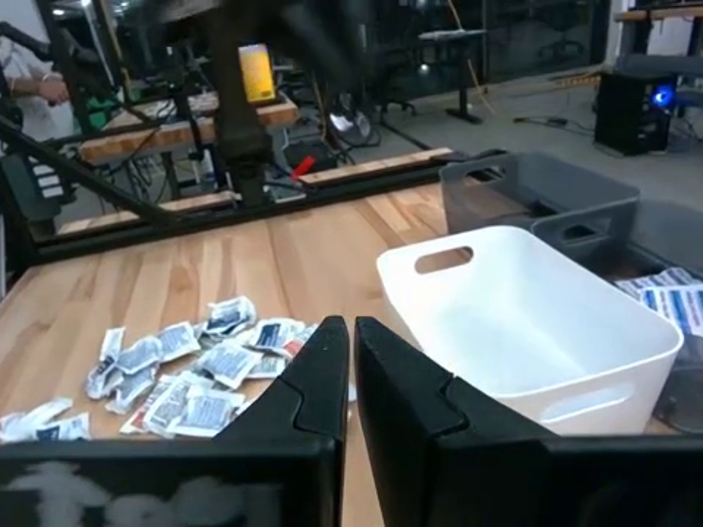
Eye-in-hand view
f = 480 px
point (535, 95) or point (585, 114) farther away = Point (535, 95).
point (175, 280) depth estimate = 0.6 m.
range to point (545, 98) = 4.7 m.
camera-nearest of point (590, 75) and point (552, 138) = Point (552, 138).
point (585, 114)–point (535, 95) distance = 0.9 m.
point (175, 280) / point (429, 385) distance = 0.6 m.
